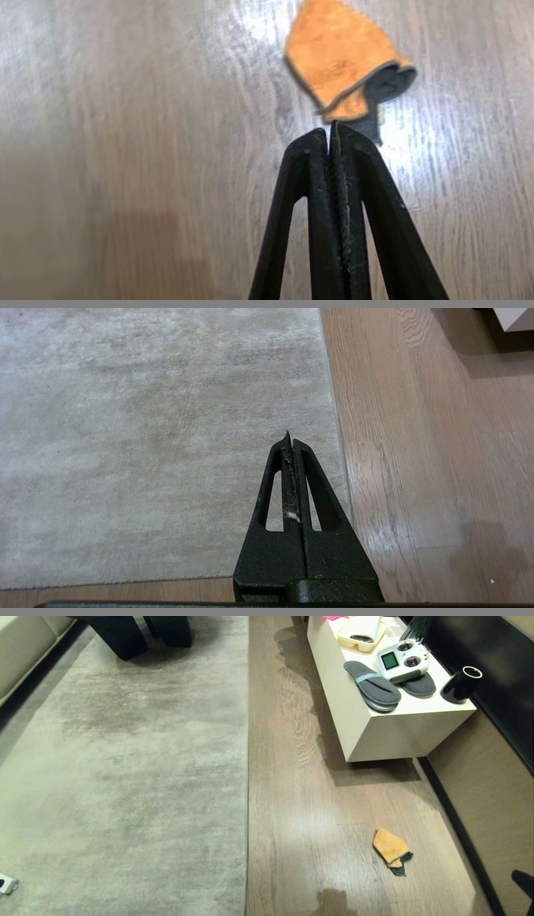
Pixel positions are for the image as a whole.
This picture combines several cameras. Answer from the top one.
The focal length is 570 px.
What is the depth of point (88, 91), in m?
0.664
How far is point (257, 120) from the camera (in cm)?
66.5
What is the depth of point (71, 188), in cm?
65.9
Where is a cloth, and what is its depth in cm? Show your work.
Pixel: (338, 55)
Edges: (287, 36), (398, 95)
Size in pixels = sqrt((398 - 287)**2 + (95 - 36)**2) = 126 px
Actual size ~ 14.9 cm
Distance from the camera = focal length * actual size / size in pixels = 570 * 14.9 / 126 = 67.4 cm
